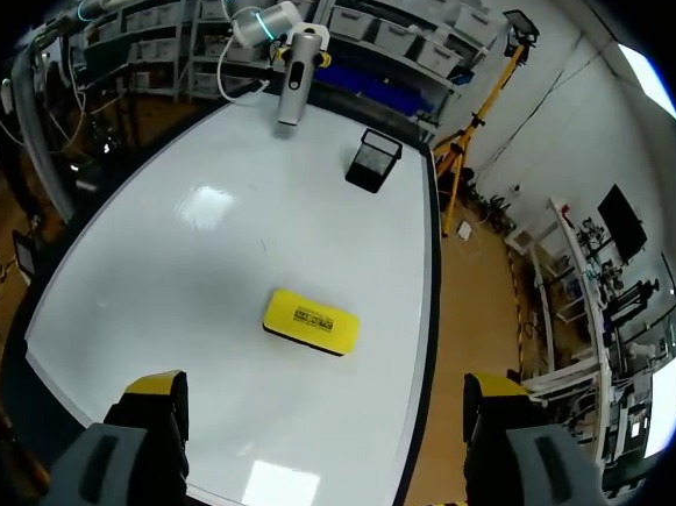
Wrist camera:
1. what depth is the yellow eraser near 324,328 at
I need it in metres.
approx. 0.281 m
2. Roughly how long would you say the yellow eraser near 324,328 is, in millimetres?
approx. 110 mm
